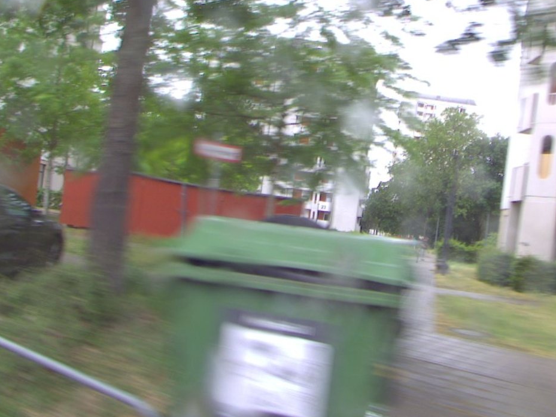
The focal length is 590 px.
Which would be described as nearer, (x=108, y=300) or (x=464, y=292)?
(x=108, y=300)

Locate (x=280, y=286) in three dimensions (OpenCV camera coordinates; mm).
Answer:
(15, 372, 2904)

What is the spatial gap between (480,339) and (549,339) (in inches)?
56.4

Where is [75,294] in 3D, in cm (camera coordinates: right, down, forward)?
(-182, 75, 541)

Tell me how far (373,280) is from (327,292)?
9.2 inches

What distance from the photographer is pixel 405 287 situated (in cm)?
281

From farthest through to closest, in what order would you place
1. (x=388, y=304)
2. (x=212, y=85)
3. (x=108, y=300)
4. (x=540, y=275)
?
1. (x=540, y=275)
2. (x=212, y=85)
3. (x=108, y=300)
4. (x=388, y=304)

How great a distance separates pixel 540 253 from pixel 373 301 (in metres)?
20.4

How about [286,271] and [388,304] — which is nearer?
[388,304]

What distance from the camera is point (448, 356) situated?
723 centimetres

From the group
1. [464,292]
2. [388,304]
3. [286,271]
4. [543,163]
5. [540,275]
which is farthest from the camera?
[543,163]

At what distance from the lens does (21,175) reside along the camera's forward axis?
98.2 ft

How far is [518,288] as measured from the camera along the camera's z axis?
18.9 meters

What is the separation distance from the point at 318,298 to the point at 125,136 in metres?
3.70

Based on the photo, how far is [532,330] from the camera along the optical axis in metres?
9.41

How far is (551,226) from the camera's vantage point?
68.2 ft

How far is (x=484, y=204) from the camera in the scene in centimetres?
7668

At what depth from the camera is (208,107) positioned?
12476 mm

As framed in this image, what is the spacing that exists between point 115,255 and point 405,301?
377cm

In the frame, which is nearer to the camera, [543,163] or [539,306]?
[539,306]

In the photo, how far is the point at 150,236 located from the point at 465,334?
48.7ft

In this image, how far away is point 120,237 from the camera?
19.6ft

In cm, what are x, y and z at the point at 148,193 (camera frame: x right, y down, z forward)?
(-508, -55, 2372)
